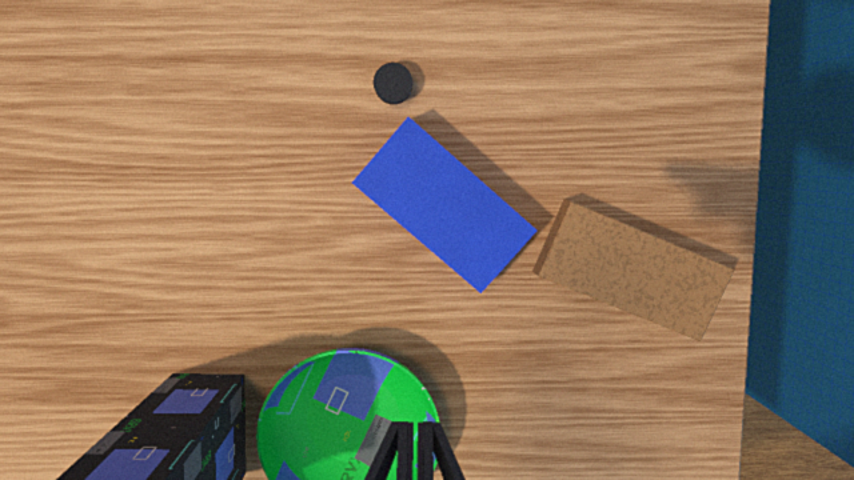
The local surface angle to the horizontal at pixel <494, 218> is 0°.
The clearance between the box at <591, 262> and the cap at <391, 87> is 10.7 cm.
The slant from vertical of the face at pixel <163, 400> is 0°.
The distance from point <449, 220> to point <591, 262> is 8.5 cm.
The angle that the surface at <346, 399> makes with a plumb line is 90°.
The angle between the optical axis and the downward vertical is 8°.
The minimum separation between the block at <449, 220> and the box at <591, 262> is 1.3 cm.
